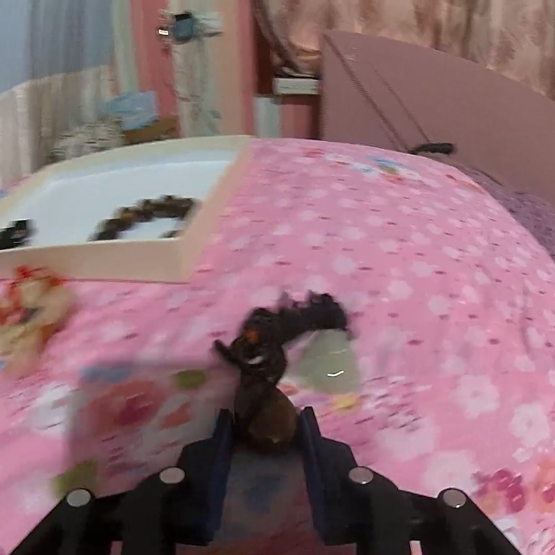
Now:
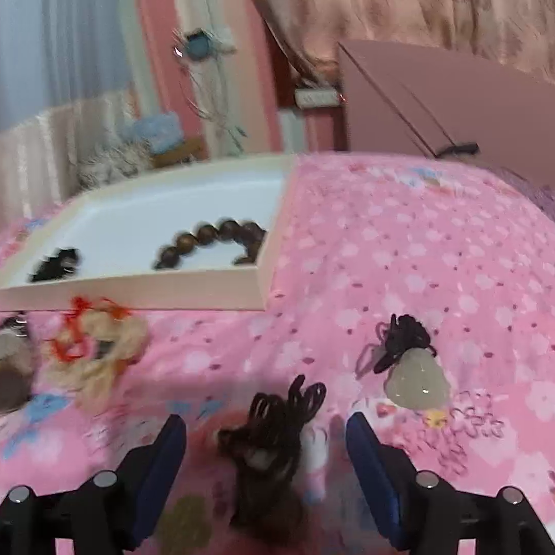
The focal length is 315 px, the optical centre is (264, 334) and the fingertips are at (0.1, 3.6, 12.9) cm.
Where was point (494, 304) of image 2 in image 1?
[429, 292]
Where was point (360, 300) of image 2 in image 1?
[281, 278]
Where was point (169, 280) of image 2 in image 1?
[99, 250]
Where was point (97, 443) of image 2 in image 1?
[17, 405]
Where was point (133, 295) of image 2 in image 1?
[68, 266]
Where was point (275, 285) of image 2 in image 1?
[202, 260]
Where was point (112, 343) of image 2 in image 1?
[39, 310]
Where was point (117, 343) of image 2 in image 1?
[43, 310]
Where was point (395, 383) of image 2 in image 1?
[301, 364]
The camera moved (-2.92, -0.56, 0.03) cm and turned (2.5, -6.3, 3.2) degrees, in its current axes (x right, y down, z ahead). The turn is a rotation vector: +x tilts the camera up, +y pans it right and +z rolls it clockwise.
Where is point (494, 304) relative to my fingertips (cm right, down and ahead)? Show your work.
Same point in image 1: (429, 292)
Lens distortion: too large to triangulate
Depth by eye ≈ 16.4 cm
Right of the camera ≈ 15.0 cm
Down from the camera ≈ -2.0 cm
Offset = (right, down, depth) − fingertips = (15.0, -2.0, 16.4) − (0.1, 3.6, 12.9) = (14.9, -5.6, 3.5) cm
Between the fingers? no
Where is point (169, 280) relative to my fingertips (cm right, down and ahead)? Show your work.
Same point in image 1: (99, 250)
Lens distortion: too large to triangulate
Depth by eye ≈ 18.8 cm
Right of the camera ≈ -5.9 cm
Down from the camera ≈ -3.4 cm
Offset = (right, down, depth) − fingertips = (-5.9, -3.4, 18.8) − (0.1, 3.6, 12.9) = (-6.0, -7.0, 5.9) cm
Between the fingers? no
